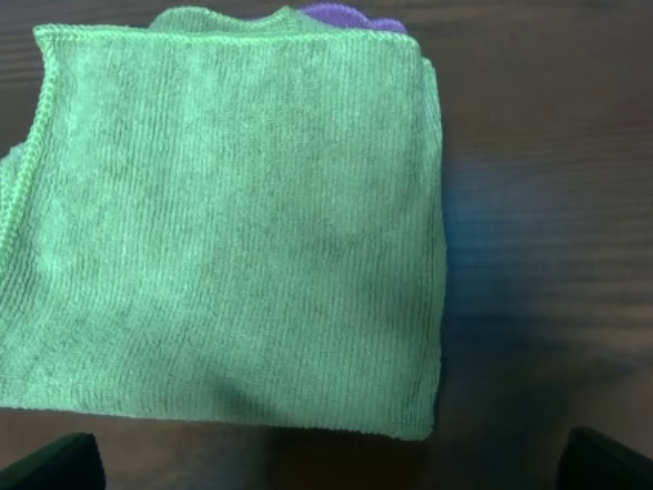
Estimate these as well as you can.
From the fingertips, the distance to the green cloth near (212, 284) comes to eight centimetres.
